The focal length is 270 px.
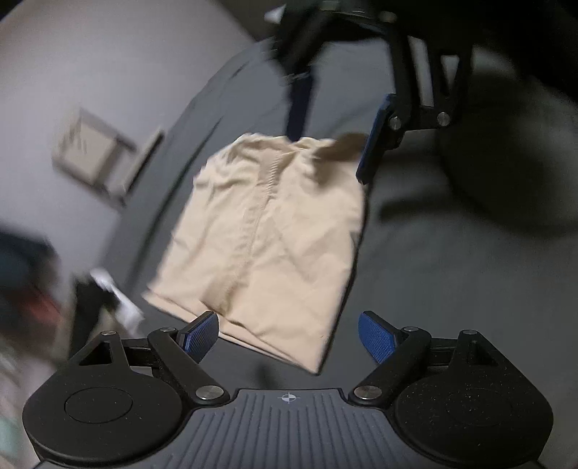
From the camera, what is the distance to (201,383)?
0.06m

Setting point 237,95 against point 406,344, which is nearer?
point 406,344

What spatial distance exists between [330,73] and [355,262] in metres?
0.31

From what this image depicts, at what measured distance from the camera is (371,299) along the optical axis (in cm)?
16.6

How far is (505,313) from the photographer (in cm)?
11.0

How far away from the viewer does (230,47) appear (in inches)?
79.73

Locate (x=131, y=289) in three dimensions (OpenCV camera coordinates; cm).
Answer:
(-24.9, 6.0, 37.9)

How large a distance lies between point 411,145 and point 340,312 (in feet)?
0.49

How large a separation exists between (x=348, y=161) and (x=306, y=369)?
0.18 m

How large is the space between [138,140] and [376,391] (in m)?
1.99

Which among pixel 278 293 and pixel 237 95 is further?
pixel 237 95

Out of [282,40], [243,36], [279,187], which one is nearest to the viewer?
[282,40]

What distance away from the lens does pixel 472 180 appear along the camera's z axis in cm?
15.4

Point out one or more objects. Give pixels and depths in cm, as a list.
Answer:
- cardboard box (94, 152): 128.2 cm
- dark grey table (434, 274): 14.7 cm

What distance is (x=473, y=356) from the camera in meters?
0.07

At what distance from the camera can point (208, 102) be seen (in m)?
0.59

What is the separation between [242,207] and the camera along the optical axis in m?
0.29

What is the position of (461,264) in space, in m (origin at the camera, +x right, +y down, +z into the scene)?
(0.104, 0.008, 0.138)
